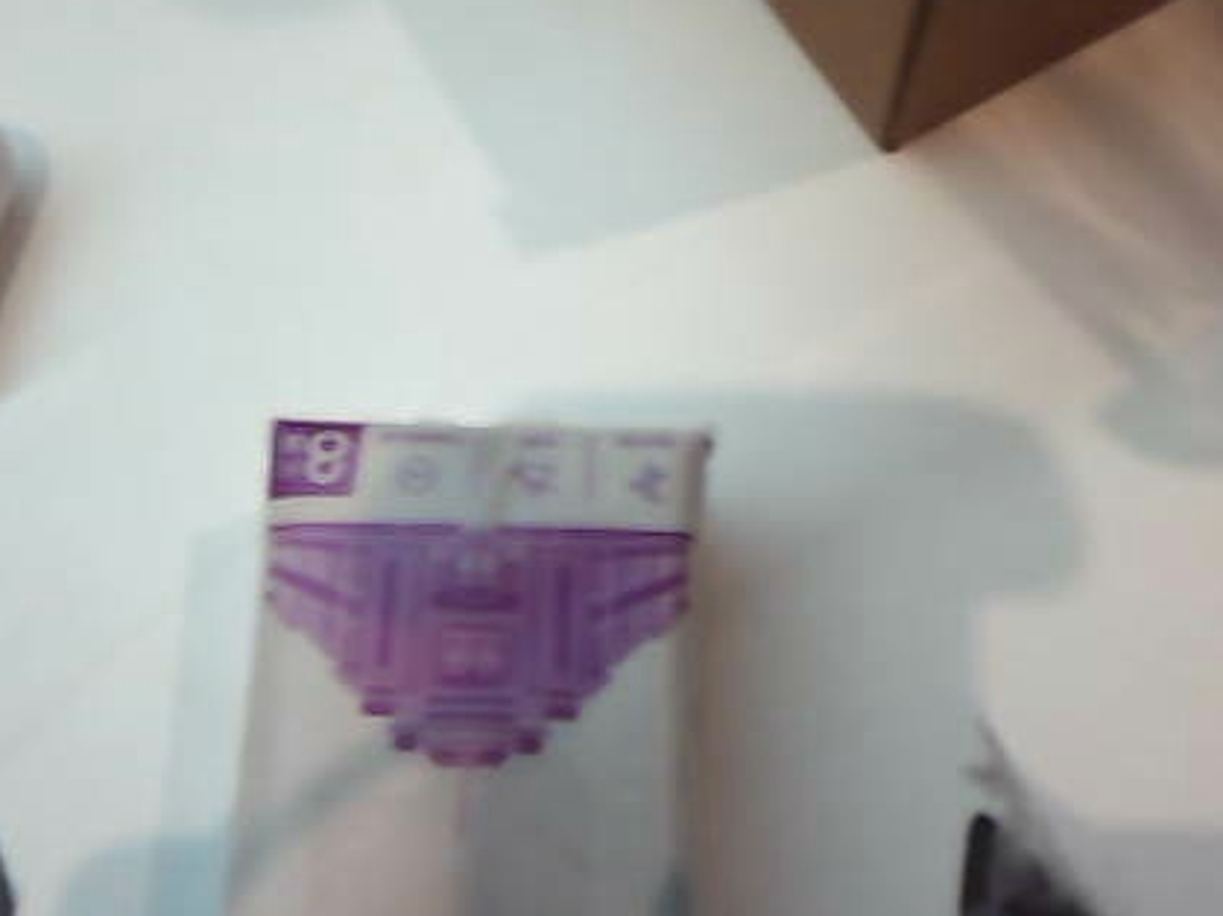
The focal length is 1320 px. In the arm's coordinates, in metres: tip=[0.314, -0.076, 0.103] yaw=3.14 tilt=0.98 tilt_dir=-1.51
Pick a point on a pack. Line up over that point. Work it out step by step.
Pack: pixel (481, 718)
Where the gripper would land: (548, 910)
Gap right in the picture ≈ -0.008 m
Gap up in the picture ≈ 0.018 m
Picture right, in the arm's axes = (cos(yaw), sin(yaw)) = (cos(3.14), sin(3.14)) = (-1.000, 0.002)
Picture up, in the arm's axes = (-sin(yaw), cos(yaw)) = (-0.002, -1.000)
Move = gap right × picture right + gap up × picture up = -0.008 × (-1.000, 0.002) + 0.018 × (-0.002, -1.000) = (0.008, -0.018) m
New position = tip + move = (0.314, -0.076) + (0.008, -0.018) = (0.322, -0.094) m
Distance to move = √(0.008² + (-0.018)²) = 0.01970 m
Already lined up (within 0.02 m)? 0.01970 < 0.02, so yes
